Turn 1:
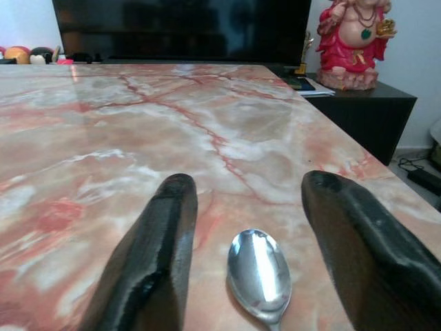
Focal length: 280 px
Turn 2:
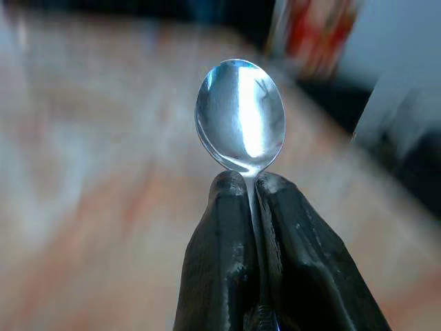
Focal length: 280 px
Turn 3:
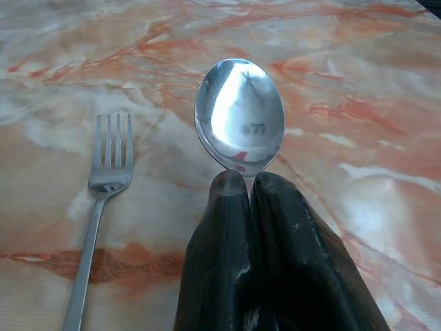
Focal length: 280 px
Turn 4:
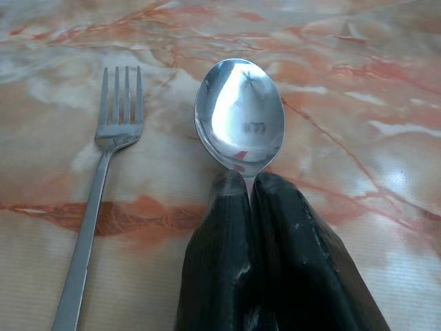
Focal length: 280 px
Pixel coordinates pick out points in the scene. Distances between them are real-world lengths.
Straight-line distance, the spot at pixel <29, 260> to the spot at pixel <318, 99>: 15.9 cm.
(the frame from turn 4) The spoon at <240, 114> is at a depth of 12.9 cm.
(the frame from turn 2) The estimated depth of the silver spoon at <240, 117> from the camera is 11.7 cm.
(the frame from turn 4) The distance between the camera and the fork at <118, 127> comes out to 14.3 cm.
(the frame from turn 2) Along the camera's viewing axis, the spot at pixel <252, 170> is 11.2 cm out.
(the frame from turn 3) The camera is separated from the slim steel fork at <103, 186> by 14.9 cm.
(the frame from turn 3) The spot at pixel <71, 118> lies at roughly 19.0 cm from the camera.
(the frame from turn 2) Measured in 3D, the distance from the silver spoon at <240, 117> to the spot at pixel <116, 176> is 15.1 cm.
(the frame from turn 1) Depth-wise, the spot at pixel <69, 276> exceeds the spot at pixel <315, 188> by 8.6 cm.
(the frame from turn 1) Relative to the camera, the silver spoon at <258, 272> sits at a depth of 16.9 cm.
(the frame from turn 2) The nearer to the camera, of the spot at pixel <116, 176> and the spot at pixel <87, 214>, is the spot at pixel <87, 214>.
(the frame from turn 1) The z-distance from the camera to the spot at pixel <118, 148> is 32.9 cm.
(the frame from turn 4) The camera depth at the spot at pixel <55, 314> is 8.4 cm.
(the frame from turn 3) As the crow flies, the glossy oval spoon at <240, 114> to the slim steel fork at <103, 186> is 8.3 cm.
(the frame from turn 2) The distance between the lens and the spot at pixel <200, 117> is 12.1 cm.
